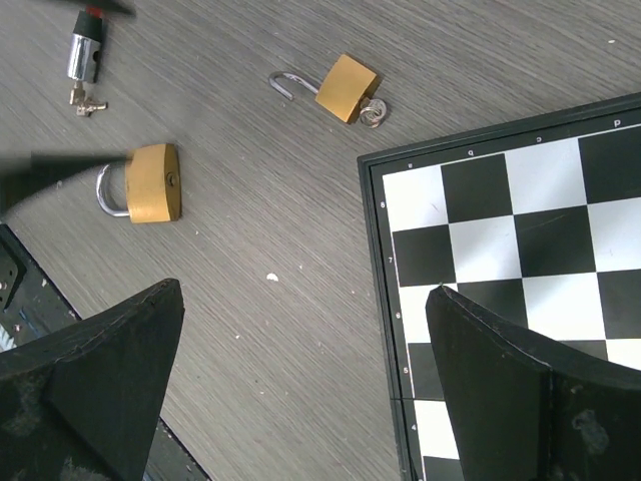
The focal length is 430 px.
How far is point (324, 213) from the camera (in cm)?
31.7
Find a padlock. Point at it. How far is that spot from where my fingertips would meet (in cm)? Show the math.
Where the fingertips would meet: pixel (303, 291), depth ≈ 14.9 cm
Padlock: pixel (152, 174), depth ≈ 36.7 cm
Forward = object depth - fingertip depth = 36.7 - 14.9 = 21.8 cm
Right of the fingertips ≈ -13.3 cm
Down from the fingertips ≈ -7.4 cm
Distance = √(forward² + right² + down²) = √(21.8² + (-13.3)² + (-7.4)²) = 26.6 cm
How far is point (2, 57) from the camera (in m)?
0.49
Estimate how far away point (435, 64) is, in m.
0.27
